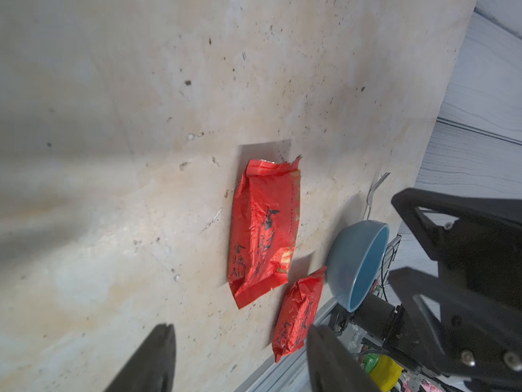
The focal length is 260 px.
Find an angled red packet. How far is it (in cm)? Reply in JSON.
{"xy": [265, 221], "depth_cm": 16.6}
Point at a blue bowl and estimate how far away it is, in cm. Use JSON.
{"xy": [358, 249], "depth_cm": 30.7}
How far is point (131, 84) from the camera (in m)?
0.105
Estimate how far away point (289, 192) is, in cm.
18.0
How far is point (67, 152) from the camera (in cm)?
9.6
